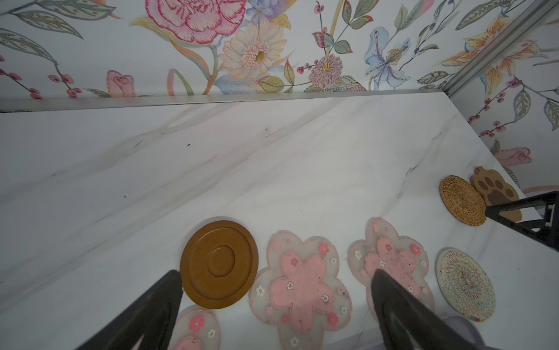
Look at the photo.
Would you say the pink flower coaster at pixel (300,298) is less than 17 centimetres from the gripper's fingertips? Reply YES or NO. NO
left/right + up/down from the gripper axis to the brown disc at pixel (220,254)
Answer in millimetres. left: 81; down: 146
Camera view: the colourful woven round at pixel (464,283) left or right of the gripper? right
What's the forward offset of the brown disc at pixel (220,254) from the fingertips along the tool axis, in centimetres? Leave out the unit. 14.7
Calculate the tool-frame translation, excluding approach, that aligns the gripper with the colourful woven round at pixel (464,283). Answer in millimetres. right: 338; down: 237
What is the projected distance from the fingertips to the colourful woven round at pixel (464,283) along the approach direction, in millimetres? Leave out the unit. 162
